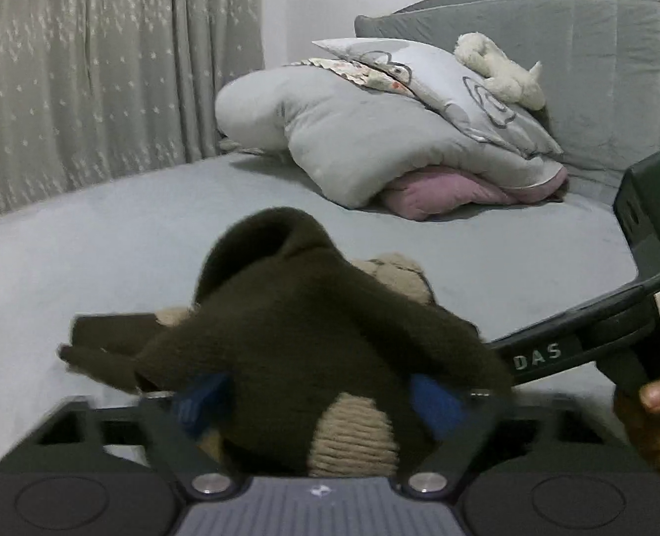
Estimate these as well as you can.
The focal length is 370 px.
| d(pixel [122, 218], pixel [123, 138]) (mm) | 1564 |
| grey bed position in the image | [80, 242] |
